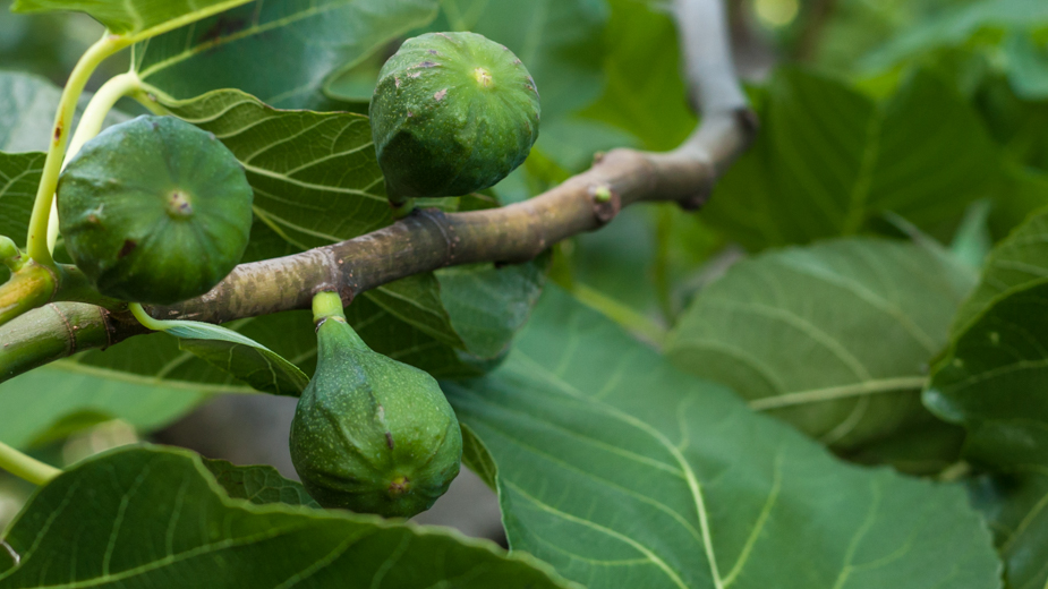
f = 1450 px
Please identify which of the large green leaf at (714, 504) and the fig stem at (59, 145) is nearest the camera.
The fig stem
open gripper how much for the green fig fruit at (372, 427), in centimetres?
3.3cm
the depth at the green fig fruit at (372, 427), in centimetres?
28.7cm
